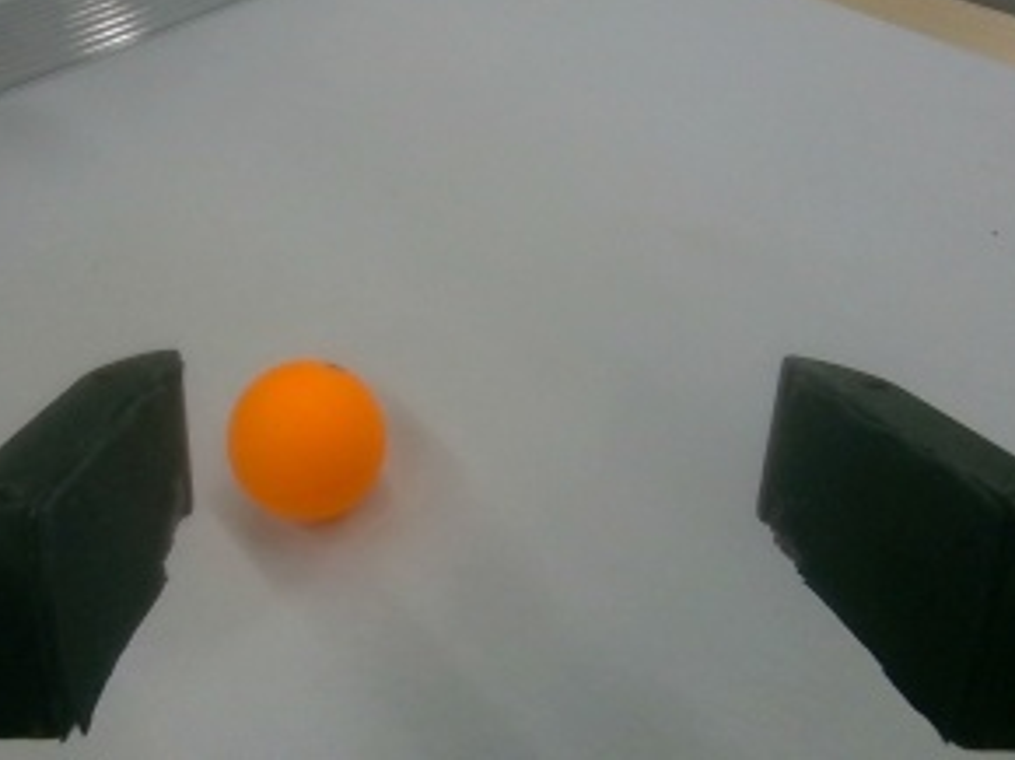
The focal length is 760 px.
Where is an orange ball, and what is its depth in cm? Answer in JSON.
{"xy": [306, 443], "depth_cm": 18.0}
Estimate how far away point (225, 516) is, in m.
0.208
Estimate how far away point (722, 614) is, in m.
0.185
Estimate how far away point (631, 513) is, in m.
0.203
